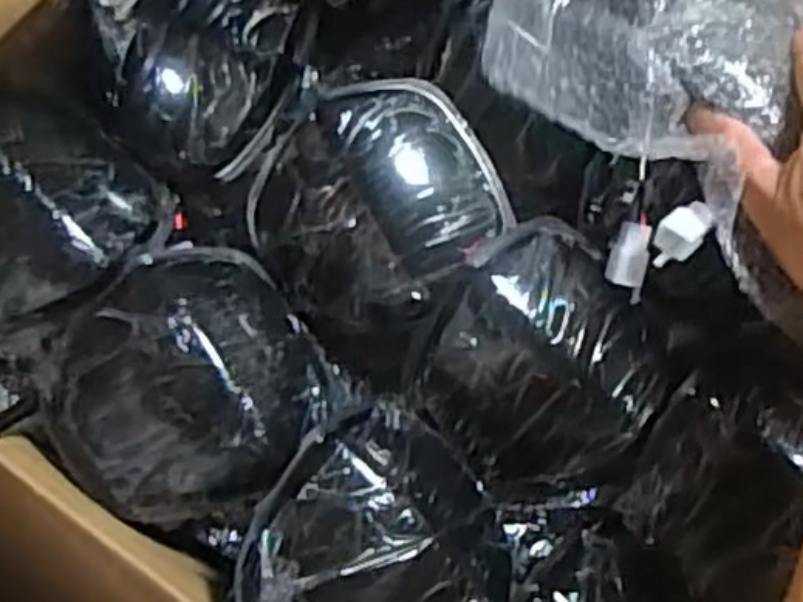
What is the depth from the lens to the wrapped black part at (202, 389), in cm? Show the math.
Opposite edges: (81, 490), (280, 293)
Actual size parallel to the image plane ≈ 13.4 cm
Size in pixels = √((280 − 81)² + (490 − 293)²) = 280 px
Focal length ≈ 1000 px
Distance = focal length × actual size / size in pixels = 1000 × 13.4 / 280 = 47.9 cm
